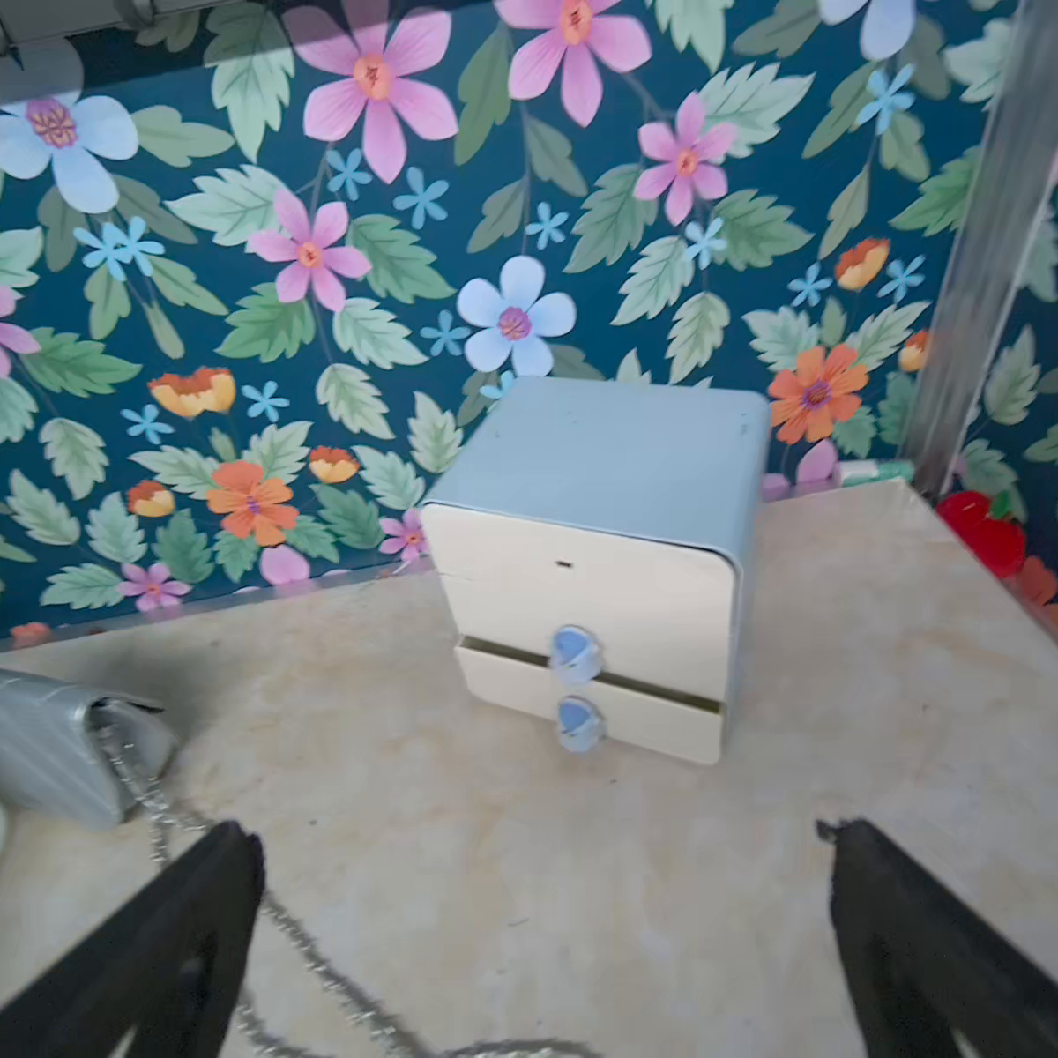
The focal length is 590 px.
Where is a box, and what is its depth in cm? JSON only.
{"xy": [592, 504], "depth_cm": 29.0}
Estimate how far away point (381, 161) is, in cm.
36.6
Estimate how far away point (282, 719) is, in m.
0.43
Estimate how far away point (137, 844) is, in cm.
37.4
